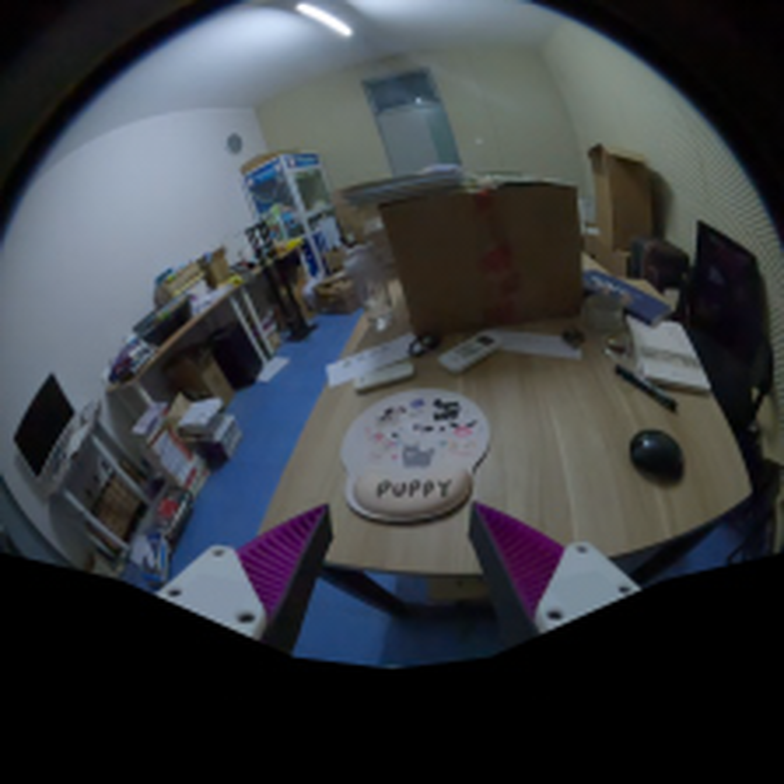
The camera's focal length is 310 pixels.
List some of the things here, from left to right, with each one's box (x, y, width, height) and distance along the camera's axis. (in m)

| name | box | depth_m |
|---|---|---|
| cardboard box | [154, 262, 49, 46] | 1.852 |
| cardboard box | [164, 350, 70, 56] | 1.834 |
| cardboard box | [200, 248, 31, 39] | 2.099 |
| cardboard box | [315, 273, 45, 42] | 2.727 |
| white paper sheet | [326, 332, 87, 53] | 0.694 |
| clear plastic bottle | [343, 245, 49, 87] | 0.690 |
| white remote control | [354, 360, 59, 32] | 0.604 |
| cardboard box | [382, 182, 199, 154] | 0.544 |
| white remote control | [438, 332, 62, 42] | 0.590 |
| white paper sheet | [490, 329, 91, 31] | 0.579 |

